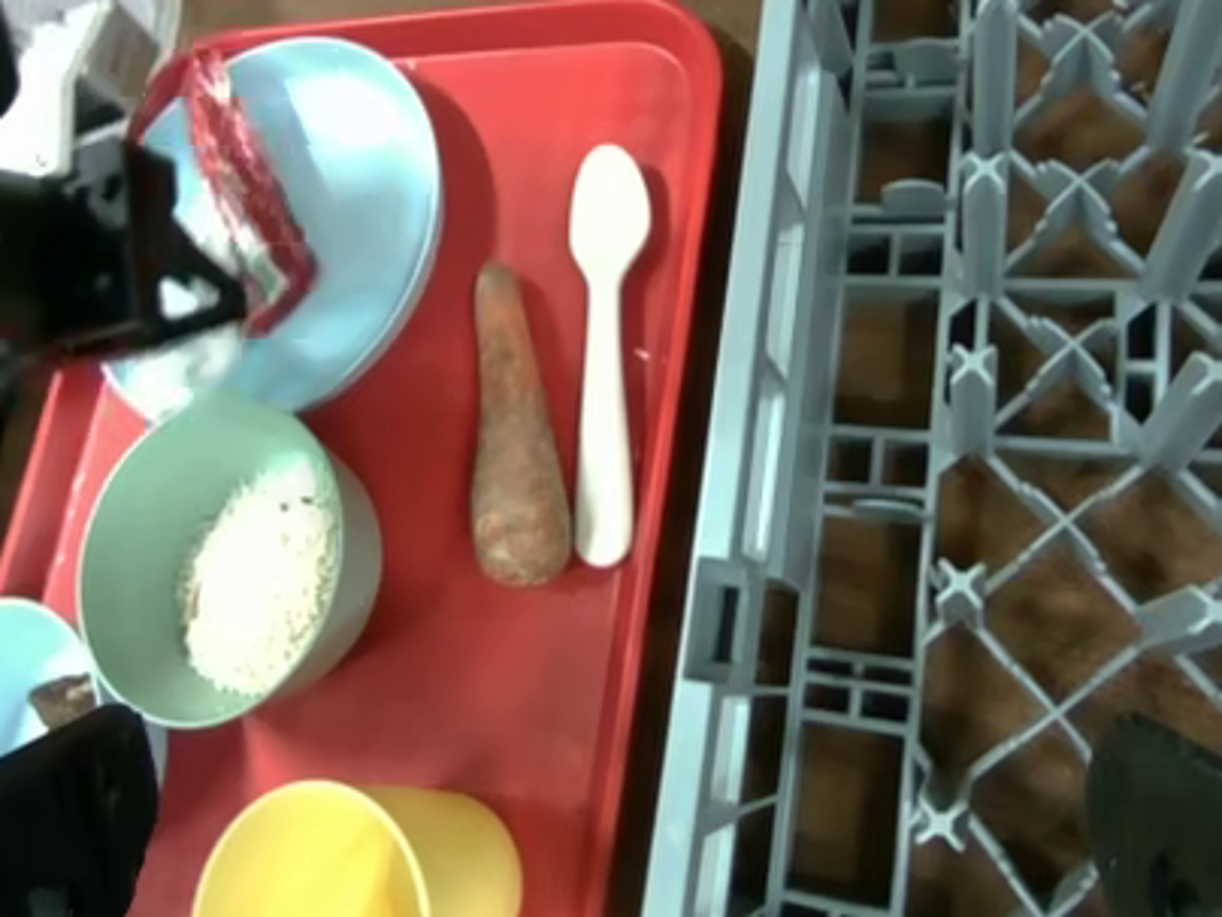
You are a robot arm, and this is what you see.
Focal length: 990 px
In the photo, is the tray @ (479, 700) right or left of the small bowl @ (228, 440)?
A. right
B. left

A. right

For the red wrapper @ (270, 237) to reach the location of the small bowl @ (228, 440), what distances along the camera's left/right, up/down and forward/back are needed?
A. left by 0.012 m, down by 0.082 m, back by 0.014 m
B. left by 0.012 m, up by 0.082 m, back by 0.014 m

A. left by 0.012 m, down by 0.082 m, back by 0.014 m

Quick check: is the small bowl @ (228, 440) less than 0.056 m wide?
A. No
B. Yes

A. No

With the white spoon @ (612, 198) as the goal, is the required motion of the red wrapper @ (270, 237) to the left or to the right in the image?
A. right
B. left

A. right

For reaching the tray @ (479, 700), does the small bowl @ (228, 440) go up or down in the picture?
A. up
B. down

B. down

